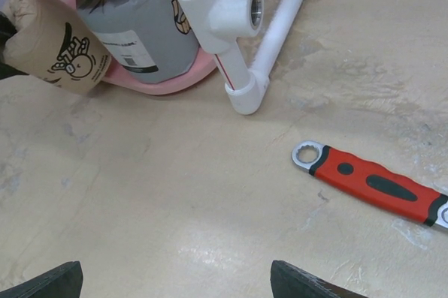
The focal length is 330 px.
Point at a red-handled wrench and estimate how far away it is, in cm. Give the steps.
Location: (352, 174)
Opposite edges: (387, 209), (402, 175)
Apparent size = sqrt((402 - 387)**2 + (209 - 175)**2) = 37 px
Real size ~ 3.3 cm
Depth = focal length * real size / apparent size = 330 * 3.3 / 37 = 29.4 cm
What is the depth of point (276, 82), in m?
0.388
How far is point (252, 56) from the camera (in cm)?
41.7
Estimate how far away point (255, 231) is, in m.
0.332
